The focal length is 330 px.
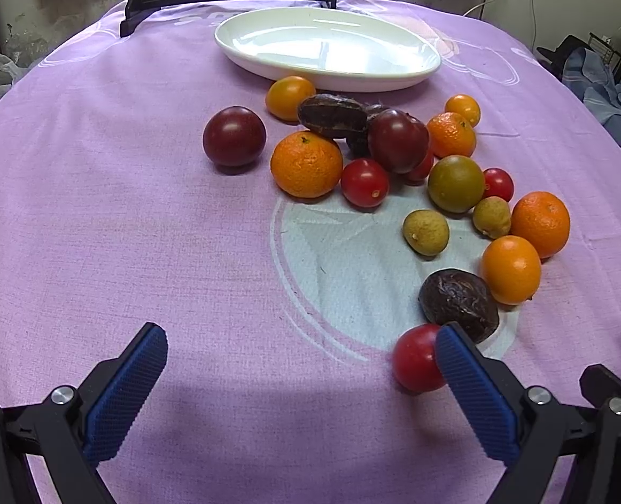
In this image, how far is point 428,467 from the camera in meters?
0.117

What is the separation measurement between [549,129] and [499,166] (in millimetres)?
154

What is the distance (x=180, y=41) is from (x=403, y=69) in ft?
0.916

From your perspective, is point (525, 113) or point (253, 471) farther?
point (525, 113)

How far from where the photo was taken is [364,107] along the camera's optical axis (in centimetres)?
18.2

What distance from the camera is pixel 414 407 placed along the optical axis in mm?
134

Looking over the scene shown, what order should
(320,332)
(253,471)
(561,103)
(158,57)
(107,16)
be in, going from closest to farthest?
(253,471), (320,332), (158,57), (561,103), (107,16)

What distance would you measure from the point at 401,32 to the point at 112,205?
401mm

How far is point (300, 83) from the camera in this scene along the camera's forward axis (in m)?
0.228

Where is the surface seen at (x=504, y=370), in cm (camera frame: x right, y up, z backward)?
(5.6, -3.5, -7.8)

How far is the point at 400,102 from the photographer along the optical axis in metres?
0.286

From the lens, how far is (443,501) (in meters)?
0.107

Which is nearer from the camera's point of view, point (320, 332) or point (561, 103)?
point (320, 332)

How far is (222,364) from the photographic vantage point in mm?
139

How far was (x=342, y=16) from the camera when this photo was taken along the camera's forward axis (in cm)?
37.7

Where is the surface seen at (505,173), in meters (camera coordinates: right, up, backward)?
(0.139, 0.054, -0.200)

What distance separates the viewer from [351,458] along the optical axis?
0.119 m

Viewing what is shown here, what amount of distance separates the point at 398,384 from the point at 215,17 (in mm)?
524

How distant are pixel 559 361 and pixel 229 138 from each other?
0.245m

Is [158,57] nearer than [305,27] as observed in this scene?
Yes

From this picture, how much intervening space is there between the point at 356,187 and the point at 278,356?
104 millimetres

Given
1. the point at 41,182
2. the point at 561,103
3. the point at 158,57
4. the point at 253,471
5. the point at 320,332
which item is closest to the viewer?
the point at 253,471

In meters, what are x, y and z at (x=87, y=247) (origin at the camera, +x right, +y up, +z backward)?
(-0.133, 0.001, -0.164)
